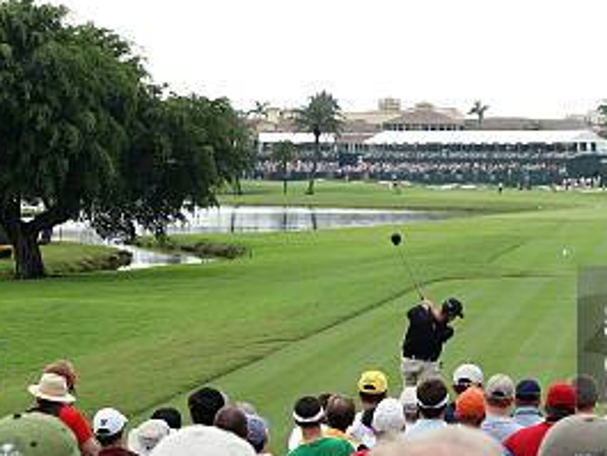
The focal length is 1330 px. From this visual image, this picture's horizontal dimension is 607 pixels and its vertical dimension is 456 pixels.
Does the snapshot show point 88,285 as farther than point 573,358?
Yes

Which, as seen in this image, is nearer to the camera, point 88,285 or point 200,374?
point 200,374

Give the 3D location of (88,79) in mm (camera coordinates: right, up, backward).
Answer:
(-7290, 5077, -46543)

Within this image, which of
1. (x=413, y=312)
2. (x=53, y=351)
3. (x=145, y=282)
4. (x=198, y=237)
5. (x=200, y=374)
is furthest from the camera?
(x=198, y=237)

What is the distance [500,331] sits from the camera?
24.5 m

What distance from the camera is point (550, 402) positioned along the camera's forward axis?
8484mm

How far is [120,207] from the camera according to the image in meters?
51.9

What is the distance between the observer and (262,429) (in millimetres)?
8720

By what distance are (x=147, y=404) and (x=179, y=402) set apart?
468 mm

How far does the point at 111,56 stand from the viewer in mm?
51612

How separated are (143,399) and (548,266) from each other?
77.7 feet

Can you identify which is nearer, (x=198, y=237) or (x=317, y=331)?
(x=317, y=331)

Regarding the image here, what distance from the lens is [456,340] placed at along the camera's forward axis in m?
23.1

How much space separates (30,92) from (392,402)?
3706 centimetres

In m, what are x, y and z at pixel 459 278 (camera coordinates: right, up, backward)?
(4.21, -1.37, -35.87)

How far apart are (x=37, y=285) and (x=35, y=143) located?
15.4 feet

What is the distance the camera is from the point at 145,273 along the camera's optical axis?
47.6 meters

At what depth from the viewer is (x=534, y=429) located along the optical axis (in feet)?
26.4

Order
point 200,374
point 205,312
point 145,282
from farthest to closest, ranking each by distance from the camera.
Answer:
point 145,282, point 205,312, point 200,374

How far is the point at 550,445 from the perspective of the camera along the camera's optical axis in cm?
428

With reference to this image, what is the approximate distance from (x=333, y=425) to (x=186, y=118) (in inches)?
1712

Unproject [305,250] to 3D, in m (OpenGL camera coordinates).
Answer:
(0.11, -0.95, -55.60)

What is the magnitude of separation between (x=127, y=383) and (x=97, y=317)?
35.9 feet
